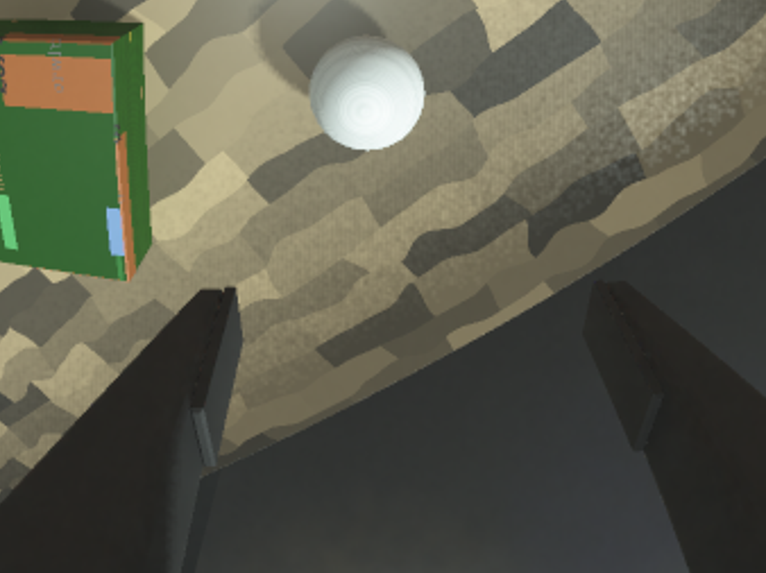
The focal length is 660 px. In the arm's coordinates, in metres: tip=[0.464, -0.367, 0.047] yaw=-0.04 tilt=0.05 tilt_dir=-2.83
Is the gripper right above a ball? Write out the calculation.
Ball: pixel (366, 91)
Where the gripper would land: (405, 106)
Gap right in the image: about -0.012 m
Gap up in the image: about 0.006 m
Image right, in the arm's axes = (cos(yaw), sin(yaw)) = (cos(-0.04), sin(-0.04)) = (0.999, -0.040)
Image up, in the arm's axes = (-sin(yaw), cos(yaw)) = (0.040, 0.999)
Move = gap right * image right + gap up * image up = -0.012 * (0.999, -0.040) + 0.006 * (0.040, 0.999) = (-0.012, 0.006) m
New position = tip + move = (0.464, -0.367) + (-0.012, 0.006) = (0.452, -0.361) m
Distance to move = sqrt((-0.012)^2 + 0.006^2) = 0.013 m
Lined up (within 0.02 m)? 0.013 < 0.02, so yes
